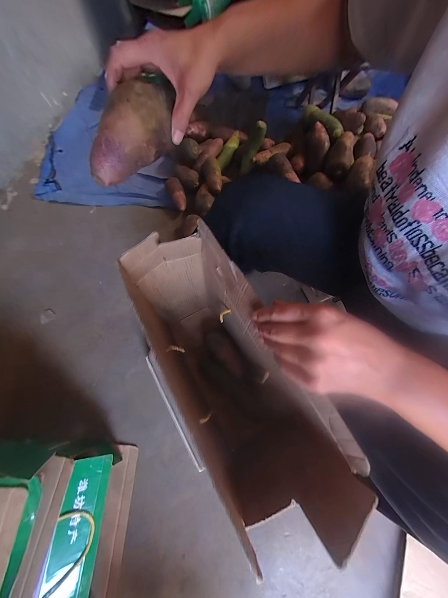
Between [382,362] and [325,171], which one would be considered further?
[325,171]

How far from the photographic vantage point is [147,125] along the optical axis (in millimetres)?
239

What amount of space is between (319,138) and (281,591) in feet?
4.26

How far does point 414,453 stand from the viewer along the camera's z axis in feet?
0.87

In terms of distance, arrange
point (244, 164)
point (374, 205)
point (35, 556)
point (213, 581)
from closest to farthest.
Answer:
point (374, 205)
point (35, 556)
point (213, 581)
point (244, 164)

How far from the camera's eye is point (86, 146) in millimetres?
1058

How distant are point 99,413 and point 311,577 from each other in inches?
27.33

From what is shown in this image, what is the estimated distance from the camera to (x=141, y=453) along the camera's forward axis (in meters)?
0.57

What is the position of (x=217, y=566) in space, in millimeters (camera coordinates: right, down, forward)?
(-16, 647, 499)

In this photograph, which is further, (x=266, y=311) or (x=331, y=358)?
(x=266, y=311)

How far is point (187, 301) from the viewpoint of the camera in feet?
1.71

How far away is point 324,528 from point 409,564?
22.94 inches

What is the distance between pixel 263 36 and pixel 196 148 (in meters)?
0.71

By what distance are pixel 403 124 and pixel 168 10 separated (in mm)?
1565

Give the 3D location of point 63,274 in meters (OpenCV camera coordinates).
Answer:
(-0.616, -0.096, 0.790)

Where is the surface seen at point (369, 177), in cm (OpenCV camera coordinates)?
(47.0, -39.3, 66.4)

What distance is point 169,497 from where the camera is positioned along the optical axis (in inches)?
21.29

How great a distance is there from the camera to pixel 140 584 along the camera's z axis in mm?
481

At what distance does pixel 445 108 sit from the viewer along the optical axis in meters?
0.17

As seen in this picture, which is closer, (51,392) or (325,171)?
(51,392)

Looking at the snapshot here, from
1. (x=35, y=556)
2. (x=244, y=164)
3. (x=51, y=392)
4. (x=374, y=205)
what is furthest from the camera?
(x=244, y=164)

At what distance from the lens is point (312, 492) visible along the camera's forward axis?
0.23m

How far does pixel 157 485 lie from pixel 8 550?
28.7cm
